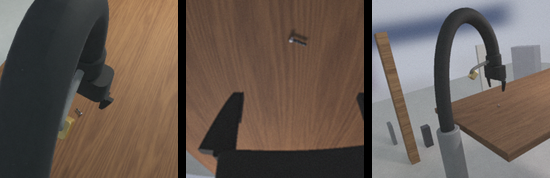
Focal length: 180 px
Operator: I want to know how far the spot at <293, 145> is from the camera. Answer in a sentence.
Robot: The distance from the camera to the spot at <293, 145> is 43.1 centimetres.
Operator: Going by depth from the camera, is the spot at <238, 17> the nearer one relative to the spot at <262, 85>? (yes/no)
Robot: Yes.
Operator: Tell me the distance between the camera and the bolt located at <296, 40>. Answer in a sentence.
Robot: The bolt located at <296, 40> has a depth from the camera of 20.2 centimetres.
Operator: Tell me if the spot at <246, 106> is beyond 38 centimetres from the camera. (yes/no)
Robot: No.
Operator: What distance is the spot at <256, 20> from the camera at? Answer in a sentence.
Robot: From where the picture was taken, the spot at <256, 20> is about 18.7 centimetres away.
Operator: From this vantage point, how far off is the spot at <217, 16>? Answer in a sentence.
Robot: From the lens, the spot at <217, 16> is about 18.0 centimetres away.
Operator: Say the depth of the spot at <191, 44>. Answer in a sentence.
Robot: The camera's distance to the spot at <191, 44> comes out to 20.6 centimetres.
